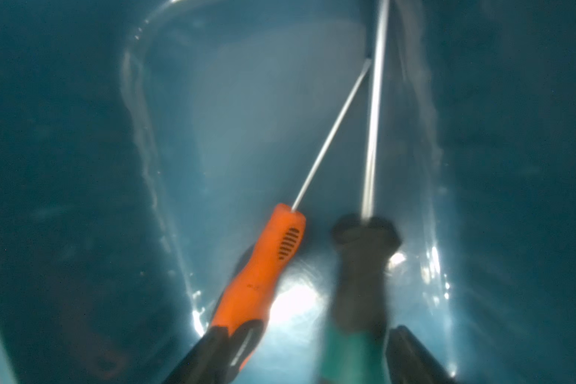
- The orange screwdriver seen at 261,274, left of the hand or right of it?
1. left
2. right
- 1. left
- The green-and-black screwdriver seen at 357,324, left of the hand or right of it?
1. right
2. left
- 1. right
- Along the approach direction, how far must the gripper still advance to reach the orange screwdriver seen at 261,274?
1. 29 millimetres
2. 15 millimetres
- 2. 15 millimetres
